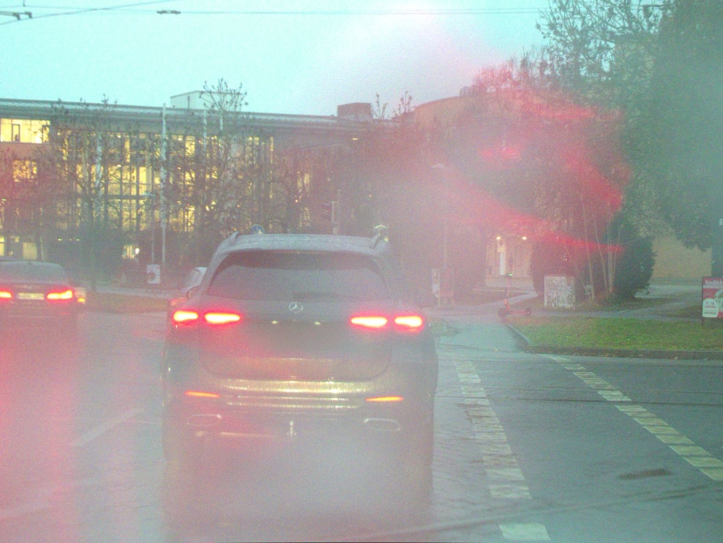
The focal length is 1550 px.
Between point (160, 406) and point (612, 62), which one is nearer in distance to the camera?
point (160, 406)

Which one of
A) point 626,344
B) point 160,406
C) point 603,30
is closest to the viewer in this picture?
point 160,406

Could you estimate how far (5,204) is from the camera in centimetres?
3520

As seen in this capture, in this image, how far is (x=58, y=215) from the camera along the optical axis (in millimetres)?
35524

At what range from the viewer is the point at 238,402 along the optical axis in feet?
31.4

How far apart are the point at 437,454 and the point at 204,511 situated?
57.9 inches

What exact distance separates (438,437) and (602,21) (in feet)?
78.1

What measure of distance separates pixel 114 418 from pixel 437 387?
6.54 ft

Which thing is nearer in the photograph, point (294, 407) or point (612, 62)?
point (294, 407)

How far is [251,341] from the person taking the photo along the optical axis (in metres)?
9.58

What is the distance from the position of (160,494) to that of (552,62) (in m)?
22.1

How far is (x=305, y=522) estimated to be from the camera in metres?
9.52

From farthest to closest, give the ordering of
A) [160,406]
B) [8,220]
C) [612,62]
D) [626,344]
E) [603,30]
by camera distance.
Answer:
[8,220]
[612,62]
[603,30]
[626,344]
[160,406]

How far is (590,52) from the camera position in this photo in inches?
1283

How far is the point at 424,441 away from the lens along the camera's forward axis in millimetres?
9544

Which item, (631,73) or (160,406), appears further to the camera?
(631,73)

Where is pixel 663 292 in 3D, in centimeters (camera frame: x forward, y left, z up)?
(5408, -1051, -74)

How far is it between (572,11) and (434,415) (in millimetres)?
21054

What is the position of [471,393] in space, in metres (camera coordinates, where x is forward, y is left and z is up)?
(9.55, -0.68, -0.75)

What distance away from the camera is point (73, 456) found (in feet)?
31.0

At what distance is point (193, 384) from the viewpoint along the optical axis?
9547 mm

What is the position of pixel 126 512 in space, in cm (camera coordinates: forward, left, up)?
(936, 143, -145)

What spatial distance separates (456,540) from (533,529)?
78 cm
